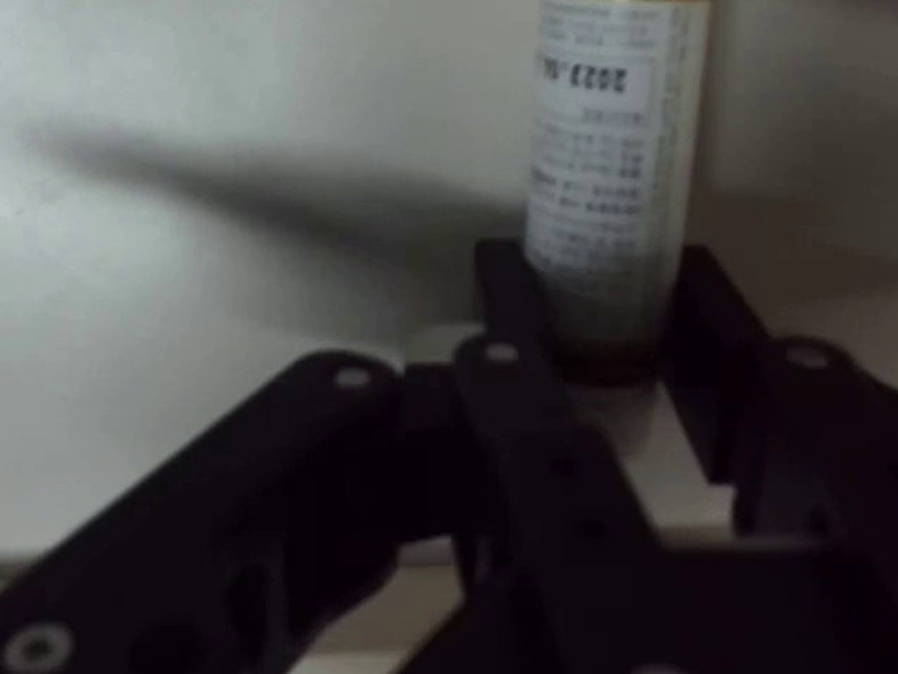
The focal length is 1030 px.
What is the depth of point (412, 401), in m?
0.125
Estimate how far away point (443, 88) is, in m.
0.168
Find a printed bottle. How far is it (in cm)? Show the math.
Position in the image: (616, 106)
Edge pixels: (532, 144), (693, 157)
Size in pixels = sqrt((693 - 532)^2 + (157 - 144)^2) = 162 px
Physical size ≈ 2.3 cm
Distance = focal length * physical size / size in pixels = 1030 * 2.3 / 162 = 14.6 cm
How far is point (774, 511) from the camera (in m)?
0.118
